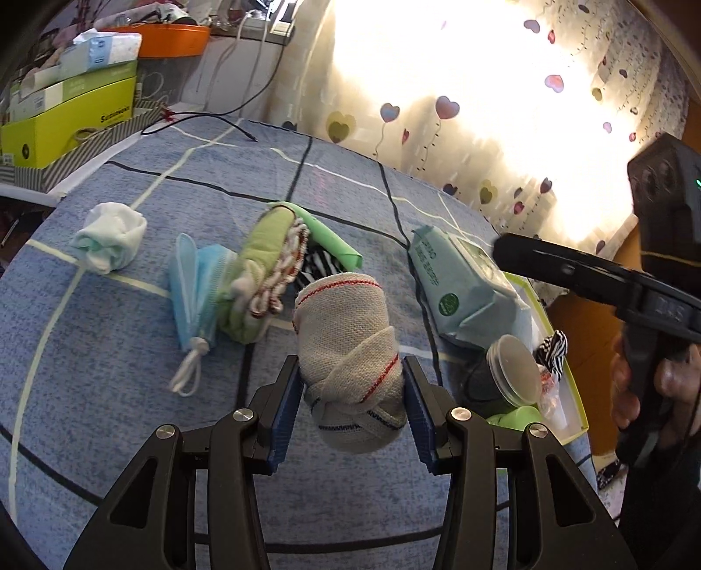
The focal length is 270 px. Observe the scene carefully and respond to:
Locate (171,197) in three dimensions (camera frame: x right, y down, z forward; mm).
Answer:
(-190, -104, 230)

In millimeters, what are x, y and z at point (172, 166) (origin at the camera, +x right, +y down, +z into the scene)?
(-224, -163, 261)

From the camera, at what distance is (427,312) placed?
278mm

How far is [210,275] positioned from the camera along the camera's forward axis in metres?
0.16

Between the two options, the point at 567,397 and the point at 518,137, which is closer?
the point at 567,397

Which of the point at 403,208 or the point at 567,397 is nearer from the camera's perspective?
the point at 567,397

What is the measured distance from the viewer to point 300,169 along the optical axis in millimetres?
380

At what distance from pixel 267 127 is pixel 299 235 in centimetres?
41.1

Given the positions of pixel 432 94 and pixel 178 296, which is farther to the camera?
pixel 432 94

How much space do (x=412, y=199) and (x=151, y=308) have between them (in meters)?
0.47

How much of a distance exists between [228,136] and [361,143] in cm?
29.4

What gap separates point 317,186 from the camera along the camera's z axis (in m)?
0.37

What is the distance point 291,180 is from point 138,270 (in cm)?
24.1

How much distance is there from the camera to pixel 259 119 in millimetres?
480

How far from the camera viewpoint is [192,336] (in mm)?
137

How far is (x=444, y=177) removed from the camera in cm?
64.9

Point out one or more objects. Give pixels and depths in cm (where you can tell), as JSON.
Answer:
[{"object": "striped sock", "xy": [552, 346], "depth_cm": 29.5}, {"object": "pale blue wet-wipe pack", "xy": [460, 285], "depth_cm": 25.4}, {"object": "green-rimmed white tray", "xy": [570, 394], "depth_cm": 27.6}, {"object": "red-and-white cord", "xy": [277, 276]}, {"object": "yellow-green box", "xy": [65, 118]}, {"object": "orange tub", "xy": [175, 37]}]

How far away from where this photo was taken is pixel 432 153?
62.6 cm
